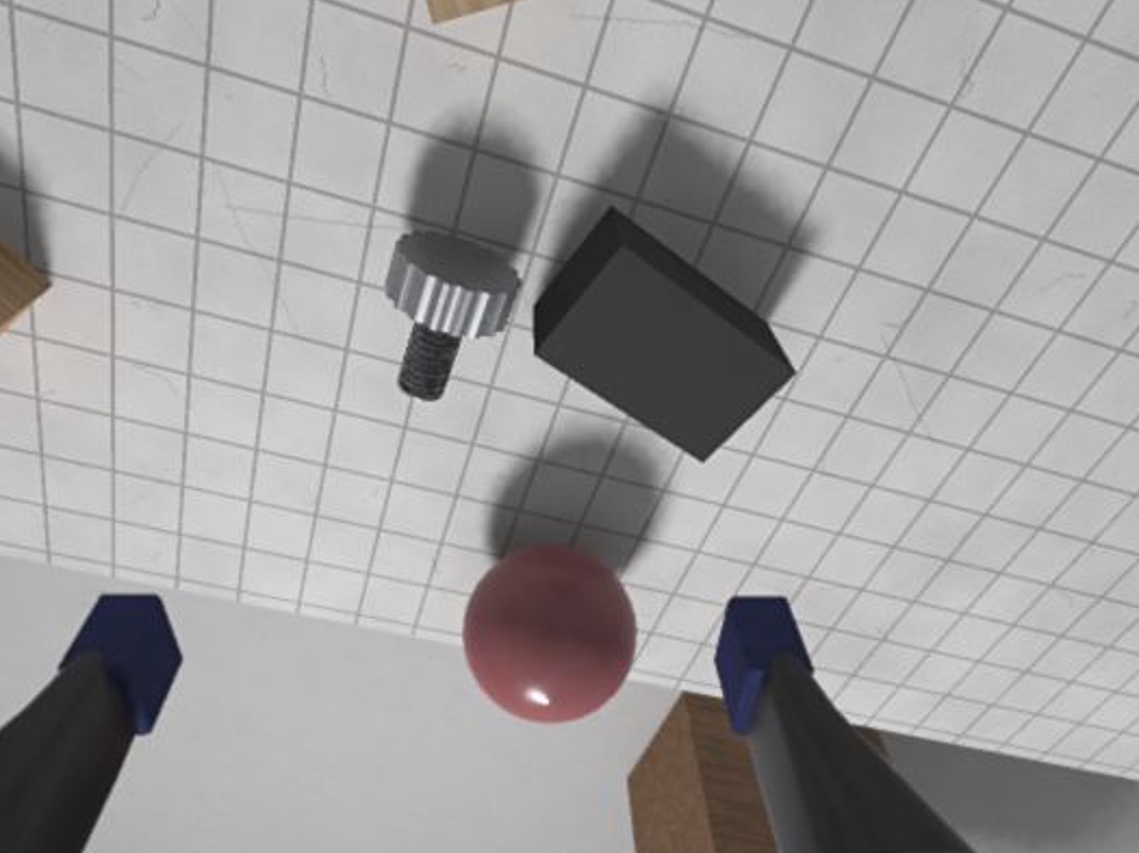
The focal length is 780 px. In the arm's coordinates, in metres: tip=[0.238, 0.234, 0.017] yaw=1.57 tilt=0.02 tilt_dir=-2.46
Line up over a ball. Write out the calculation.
Ball: at (549, 634)
Spot straight below the gripper: (482, 323)
Error right in the picture ≈ 0.022 m
Error up in the picture ≈ -0.106 m
Picture right, in the arm's axes = (cos(yaw), sin(yaw)) = (cos(1.57), sin(1.57)) = (0.001, 1.000)
Picture up, in the arm's axes = (-sin(yaw), cos(yaw)) = (-1.000, 0.001)
Move = error right × picture right + error up × picture up = 0.022 × (0.001, 1.000) + (-0.106) × (-1.000, 0.001) = (0.106, 0.022) m
Target = tip + move = (0.238, 0.234) + (0.106, 0.022) = (0.344, 0.256) m
Distance to move = √(0.106² + 0.022²) = 0.108 m
Lined up already (within 0.02 m)? 0.108 ≥ 0.02, so no
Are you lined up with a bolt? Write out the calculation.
Bolt: at (448, 300)
Spot straight below the gripper: (482, 323)
Error right in the picture ≈ -0.009 m
Error up in the picture ≈ 0.008 m
Picture right, in the arm's axes = (cos(yaw), sin(yaw)) = (cos(1.57), sin(1.57)) = (0.001, 1.000)
Picture up, in the arm's axes = (-sin(yaw), cos(yaw)) = (-1.000, 0.001)
Move = error right × picture right + error up × picture up = -0.009 × (0.001, 1.000) + 0.008 × (-1.000, 0.001) = (-0.008, -0.009) m
Target = tip + move = (0.238, 0.234) + (-0.008, -0.009) = (0.230, 0.225) m
Distance to move = √((-0.008)² + (-0.009)²) = 0.012 m
Lined up (within 0.02 m)? 0.012 < 0.02, so yes
